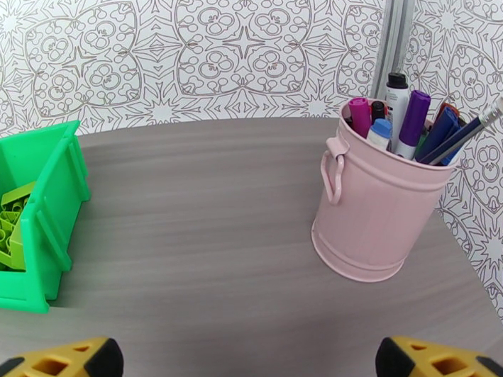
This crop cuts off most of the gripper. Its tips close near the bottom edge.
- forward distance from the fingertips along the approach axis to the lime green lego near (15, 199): 144 mm
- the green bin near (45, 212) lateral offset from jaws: left by 156 mm
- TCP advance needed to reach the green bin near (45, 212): 99 mm
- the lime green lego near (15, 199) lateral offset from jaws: left by 240 mm
